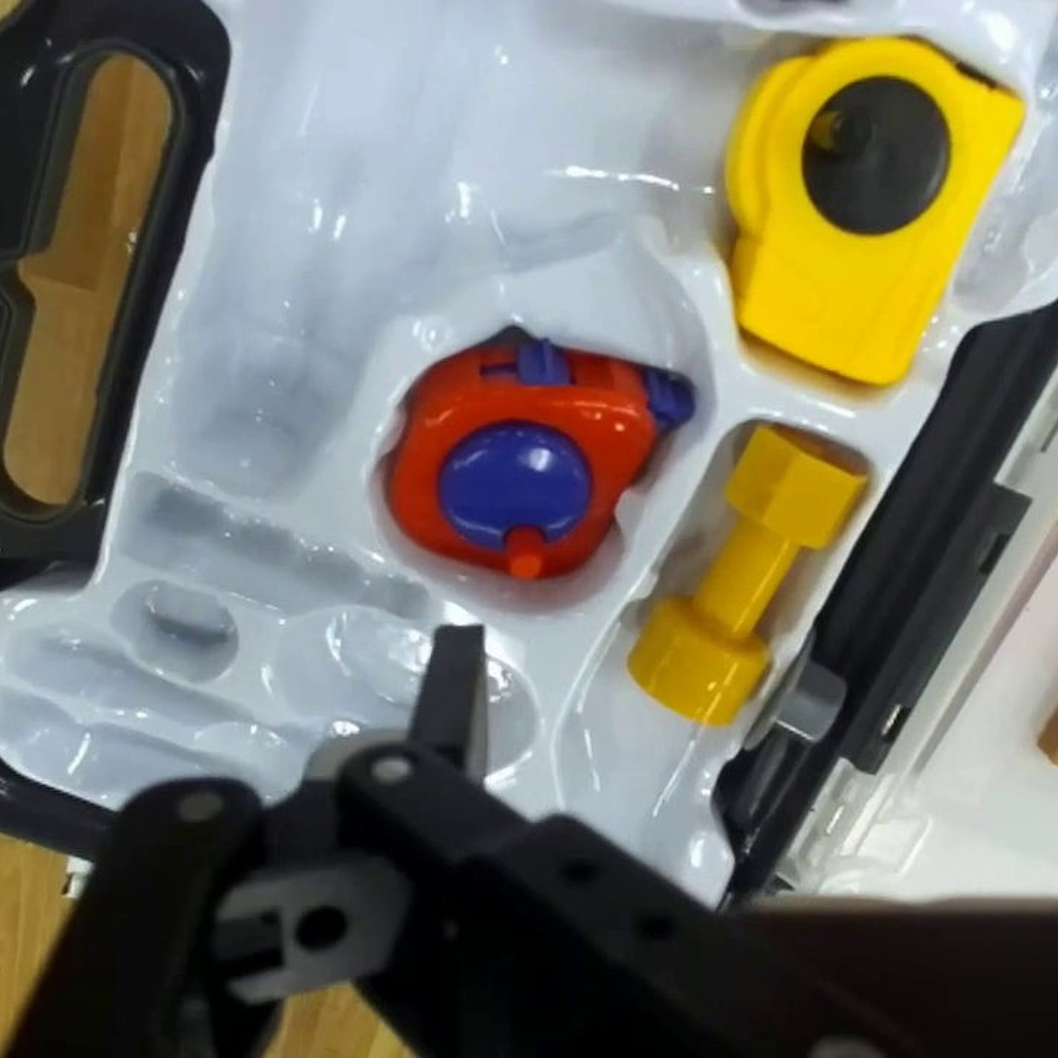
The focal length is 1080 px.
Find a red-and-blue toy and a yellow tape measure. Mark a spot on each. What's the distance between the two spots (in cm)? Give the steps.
Red-and-blue toy: pixel (541, 420), depth ~ 23.2 cm
Yellow tape measure: pixel (873, 130), depth ~ 20.4 cm
Difference across the image ~ 8.3 cm
Depth difference = 23.2 - 20.4 = 2.8 cm
Total distance = sqrt(difference across the image**2 + depth difference**2) = sqrt(8.3**2 + 2.8**2) = 8.8 cm
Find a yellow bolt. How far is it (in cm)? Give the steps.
Position in the image: (697, 659)
Edge pixels: (671, 707), (819, 444)
Size in pixels = sqrt((819 - 671)**2 + (707 - 444)**2) = 302 px
Real size ~ 6.6 cm
Distance from the camera = focal length * real size / size in pixels = 1080 * 6.6 / 302 = 23.6 cm
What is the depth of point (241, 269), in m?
0.24
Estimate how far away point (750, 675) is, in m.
0.24
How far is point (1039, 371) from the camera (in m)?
0.23
